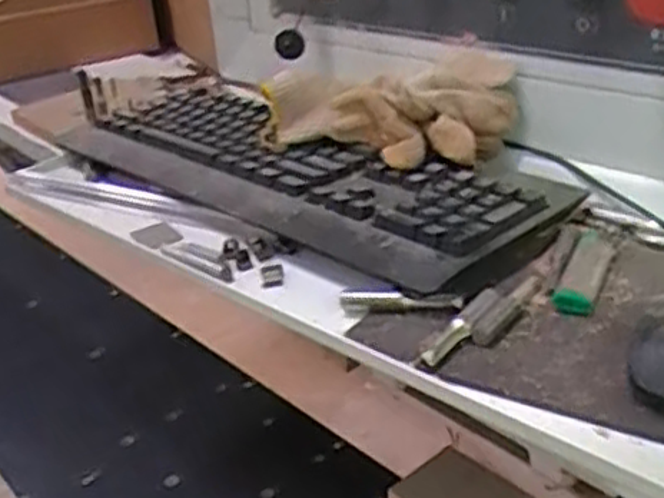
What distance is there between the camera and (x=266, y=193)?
24.36 inches

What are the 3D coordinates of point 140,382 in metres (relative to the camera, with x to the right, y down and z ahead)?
(-0.180, 0.126, 0.841)

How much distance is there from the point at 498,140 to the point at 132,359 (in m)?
0.447

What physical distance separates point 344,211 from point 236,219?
89 mm

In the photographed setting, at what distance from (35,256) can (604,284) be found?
0.770m

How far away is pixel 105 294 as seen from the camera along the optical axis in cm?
100.7

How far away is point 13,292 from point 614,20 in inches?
28.96

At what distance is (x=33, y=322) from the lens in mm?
969

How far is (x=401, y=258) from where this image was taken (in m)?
0.532

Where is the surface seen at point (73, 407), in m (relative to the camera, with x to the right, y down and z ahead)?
(-0.237, 0.145, 0.822)

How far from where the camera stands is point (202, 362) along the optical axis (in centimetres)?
86.2

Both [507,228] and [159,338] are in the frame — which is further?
[159,338]

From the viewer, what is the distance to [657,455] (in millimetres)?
405

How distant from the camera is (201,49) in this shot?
128.8 centimetres

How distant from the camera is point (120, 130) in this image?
0.772 metres

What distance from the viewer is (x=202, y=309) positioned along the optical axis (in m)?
2.249

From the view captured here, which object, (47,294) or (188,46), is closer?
(47,294)

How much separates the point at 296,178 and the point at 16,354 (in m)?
0.439

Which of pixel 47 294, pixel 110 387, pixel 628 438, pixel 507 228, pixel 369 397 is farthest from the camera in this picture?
pixel 369 397

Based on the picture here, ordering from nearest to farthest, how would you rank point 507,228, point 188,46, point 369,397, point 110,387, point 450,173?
point 507,228, point 450,173, point 110,387, point 188,46, point 369,397

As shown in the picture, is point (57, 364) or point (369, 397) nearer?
point (57, 364)

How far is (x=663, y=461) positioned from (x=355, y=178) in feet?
0.983

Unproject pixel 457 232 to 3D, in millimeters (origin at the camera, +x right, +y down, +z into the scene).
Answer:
(76, -10, 535)
